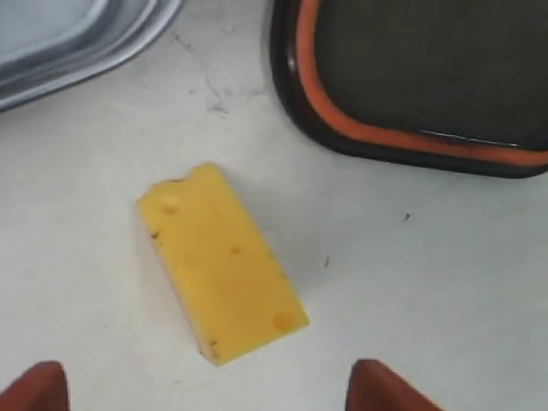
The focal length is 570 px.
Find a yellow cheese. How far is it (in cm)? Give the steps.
Pixel: (241, 303)
Edges: (183, 181), (259, 346)
Apparent size = sqrt((259 - 183)**2 + (346 - 181)**2) = 182 px
Actual size ~ 6.4 cm
Depth = focal length * actual size / apparent size = 570 * 6.4 / 182 = 20.0 cm
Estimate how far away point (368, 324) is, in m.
0.250
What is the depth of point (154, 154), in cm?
20.6
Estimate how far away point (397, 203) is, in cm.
24.0
